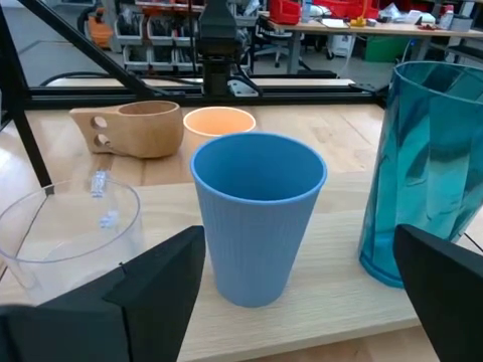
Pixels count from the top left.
Input: Assuming the lens faces north, is the blue cup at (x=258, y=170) west or east of the tan mug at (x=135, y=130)?
[a] east
[b] west
Output: [a]
Input: If the teal tumbler were pushed sideways toward the image's nearest edge, would it go right or left?
[a] right
[b] left
Output: [a]
Input: In the camera image, the blue cup is absent from which side of the teal tumbler: left or right?
[a] right
[b] left
Output: [a]
Input: Suppose both were swapped for identical balls at the same spots. Which ball would appear tinier, the tan mug or the blue cup?
[a] the tan mug
[b] the blue cup
Output: [a]
Input: In the camera view, is neither 'the gripper is left of the tan mug' nor 'the tan mug is right of the gripper' false?
[a] yes
[b] no
Output: [b]
